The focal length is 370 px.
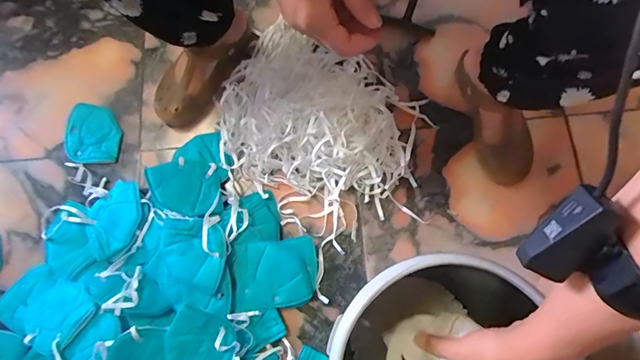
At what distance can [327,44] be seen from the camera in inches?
12.49

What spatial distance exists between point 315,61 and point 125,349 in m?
0.55

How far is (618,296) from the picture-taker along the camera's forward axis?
0.25m

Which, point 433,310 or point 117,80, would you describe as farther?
point 117,80

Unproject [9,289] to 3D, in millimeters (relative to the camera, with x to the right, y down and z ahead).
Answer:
(-514, 181, 606)

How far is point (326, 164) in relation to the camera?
0.63 m

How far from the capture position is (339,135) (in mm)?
636

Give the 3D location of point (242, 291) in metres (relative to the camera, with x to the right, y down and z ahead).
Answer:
(-0.126, 0.180, 0.595)

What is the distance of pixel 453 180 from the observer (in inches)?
25.69

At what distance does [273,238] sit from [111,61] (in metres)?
0.50

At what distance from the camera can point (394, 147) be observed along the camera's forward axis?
0.65 meters

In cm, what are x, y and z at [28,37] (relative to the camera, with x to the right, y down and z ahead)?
(-56.6, -27.6, 71.1)

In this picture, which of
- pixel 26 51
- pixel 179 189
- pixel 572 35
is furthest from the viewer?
pixel 26 51

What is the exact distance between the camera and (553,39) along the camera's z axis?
439 mm

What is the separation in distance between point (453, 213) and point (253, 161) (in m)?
0.36

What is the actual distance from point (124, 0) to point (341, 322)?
465 mm

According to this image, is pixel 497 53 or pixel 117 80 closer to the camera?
pixel 497 53

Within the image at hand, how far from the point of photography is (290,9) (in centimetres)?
31.0

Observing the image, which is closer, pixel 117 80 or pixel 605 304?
pixel 605 304

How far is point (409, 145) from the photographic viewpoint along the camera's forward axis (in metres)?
0.66

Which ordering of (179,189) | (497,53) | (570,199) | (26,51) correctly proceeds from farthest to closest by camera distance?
(26,51)
(179,189)
(497,53)
(570,199)

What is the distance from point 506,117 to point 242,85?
46.0cm

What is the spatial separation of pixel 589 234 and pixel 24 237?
794mm
